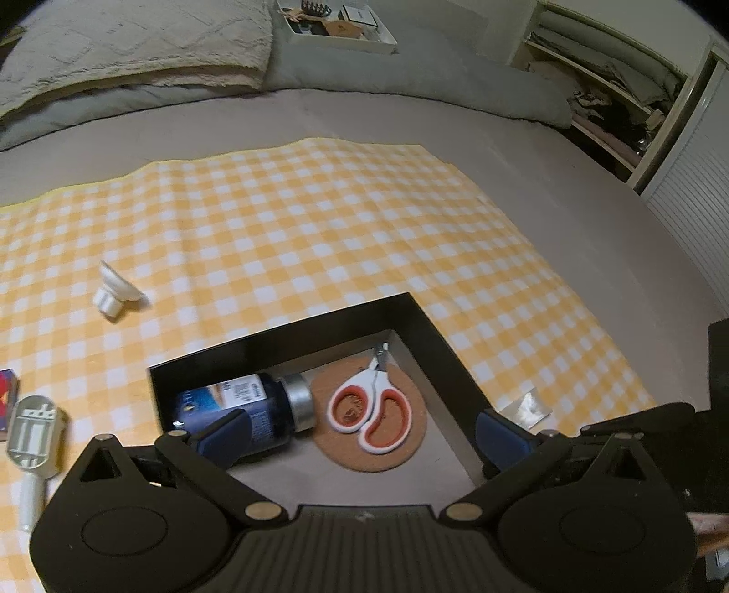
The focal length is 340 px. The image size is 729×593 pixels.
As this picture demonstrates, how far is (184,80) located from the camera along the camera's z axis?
51.5cm

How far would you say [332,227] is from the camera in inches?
15.62

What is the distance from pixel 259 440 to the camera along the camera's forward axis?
0.650ft

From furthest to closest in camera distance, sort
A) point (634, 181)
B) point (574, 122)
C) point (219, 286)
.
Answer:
1. point (574, 122)
2. point (634, 181)
3. point (219, 286)

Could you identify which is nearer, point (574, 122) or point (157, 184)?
point (157, 184)

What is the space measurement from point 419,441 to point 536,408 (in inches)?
5.22

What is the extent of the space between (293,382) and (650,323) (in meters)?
0.650

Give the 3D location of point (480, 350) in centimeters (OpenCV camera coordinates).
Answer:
(12.0, 1.8, 33.6)

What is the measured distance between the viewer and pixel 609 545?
41mm

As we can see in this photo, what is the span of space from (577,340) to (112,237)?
0.602m

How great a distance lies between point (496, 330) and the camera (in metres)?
0.359

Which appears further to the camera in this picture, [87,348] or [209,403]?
[87,348]

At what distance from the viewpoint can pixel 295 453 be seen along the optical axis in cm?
23.4

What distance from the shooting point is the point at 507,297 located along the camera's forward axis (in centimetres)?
39.8

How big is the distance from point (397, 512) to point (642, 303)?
0.714 metres

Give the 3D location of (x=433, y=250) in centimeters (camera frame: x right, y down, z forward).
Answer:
(8.7, -10.3, 41.3)

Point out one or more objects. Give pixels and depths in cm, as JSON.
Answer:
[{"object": "silver cap", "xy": [300, 403], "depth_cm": 21.5}]

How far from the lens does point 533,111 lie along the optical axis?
1.011m
